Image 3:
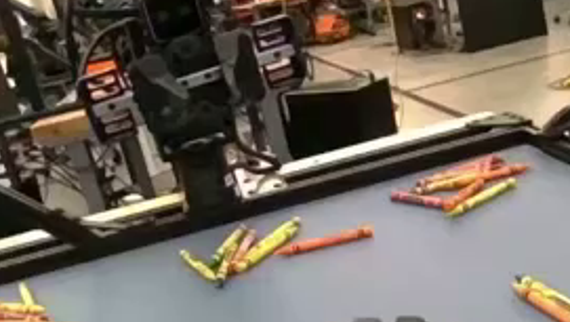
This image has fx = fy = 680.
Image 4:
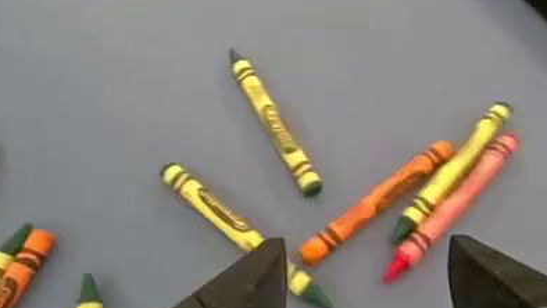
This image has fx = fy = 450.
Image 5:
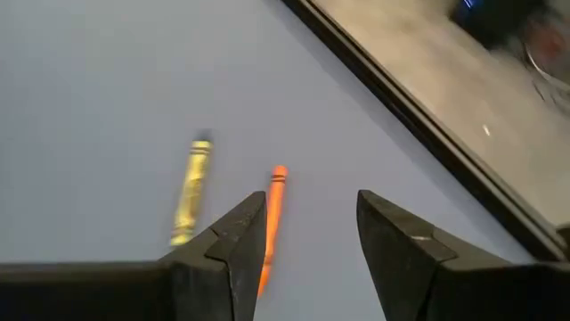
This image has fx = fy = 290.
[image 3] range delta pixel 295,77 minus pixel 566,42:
-4398 millimeters.
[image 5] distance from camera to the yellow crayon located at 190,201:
202 millimeters.
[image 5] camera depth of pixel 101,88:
232 millimeters.
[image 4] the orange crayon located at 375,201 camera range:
184 millimeters.
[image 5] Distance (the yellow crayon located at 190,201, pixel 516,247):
274 millimeters.
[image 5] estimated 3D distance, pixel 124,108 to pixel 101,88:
27 millimeters.
